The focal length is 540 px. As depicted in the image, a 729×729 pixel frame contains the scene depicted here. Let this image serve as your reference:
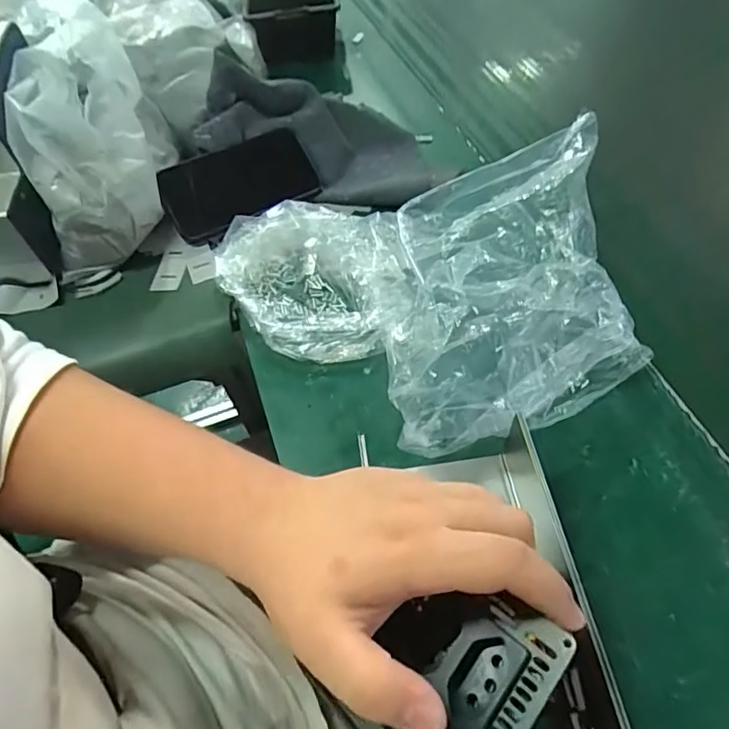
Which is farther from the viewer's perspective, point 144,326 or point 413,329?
point 144,326

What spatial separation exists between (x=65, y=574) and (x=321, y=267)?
0.987ft

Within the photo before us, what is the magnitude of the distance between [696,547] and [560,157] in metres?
0.306

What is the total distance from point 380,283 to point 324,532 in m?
0.255

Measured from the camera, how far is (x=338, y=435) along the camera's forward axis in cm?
40.0

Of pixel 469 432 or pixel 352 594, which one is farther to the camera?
pixel 469 432

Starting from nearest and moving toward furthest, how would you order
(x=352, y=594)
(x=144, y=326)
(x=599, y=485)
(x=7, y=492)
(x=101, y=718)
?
(x=352, y=594) → (x=101, y=718) → (x=7, y=492) → (x=599, y=485) → (x=144, y=326)

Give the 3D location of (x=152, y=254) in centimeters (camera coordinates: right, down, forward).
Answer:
(-19.6, -10.2, 50.2)

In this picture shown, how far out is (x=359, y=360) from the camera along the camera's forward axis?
43.0 centimetres

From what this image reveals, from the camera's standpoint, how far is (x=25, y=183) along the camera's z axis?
45.2 cm

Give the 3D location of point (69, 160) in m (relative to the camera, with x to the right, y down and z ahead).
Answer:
(-0.243, -0.168, 0.447)

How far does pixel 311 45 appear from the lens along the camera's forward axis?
0.700m

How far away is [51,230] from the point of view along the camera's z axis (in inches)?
18.47

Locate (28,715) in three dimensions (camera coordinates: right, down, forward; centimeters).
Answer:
(-12.8, 13.4, 20.7)

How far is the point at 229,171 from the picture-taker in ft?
1.707

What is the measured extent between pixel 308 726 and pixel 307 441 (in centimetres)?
20.6

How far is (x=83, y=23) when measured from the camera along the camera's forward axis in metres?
0.458

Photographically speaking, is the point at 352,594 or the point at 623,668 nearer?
the point at 352,594

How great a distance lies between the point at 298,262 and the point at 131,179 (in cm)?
15.9

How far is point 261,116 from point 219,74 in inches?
2.12

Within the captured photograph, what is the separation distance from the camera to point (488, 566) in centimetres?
21.5

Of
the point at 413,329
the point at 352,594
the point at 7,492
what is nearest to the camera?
the point at 352,594

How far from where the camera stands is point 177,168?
0.509 m
